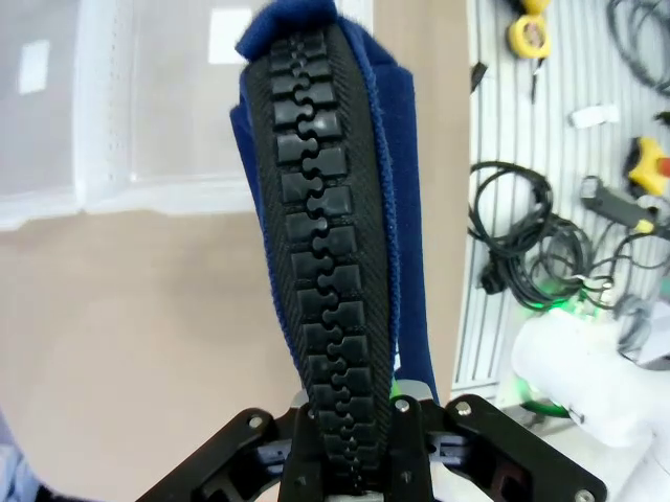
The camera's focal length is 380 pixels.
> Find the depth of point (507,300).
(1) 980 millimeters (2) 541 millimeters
(2) 541 millimeters
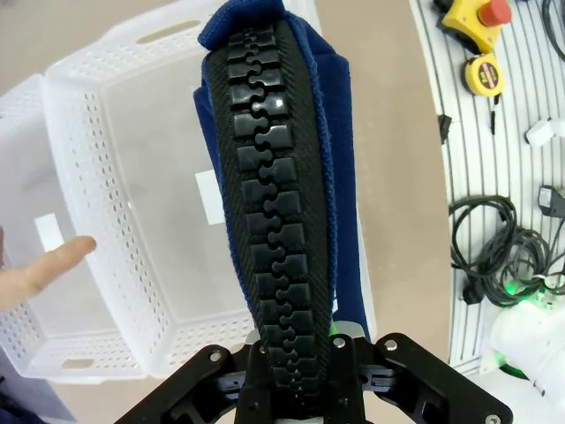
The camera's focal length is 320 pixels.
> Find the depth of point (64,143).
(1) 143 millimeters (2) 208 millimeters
(2) 208 millimeters
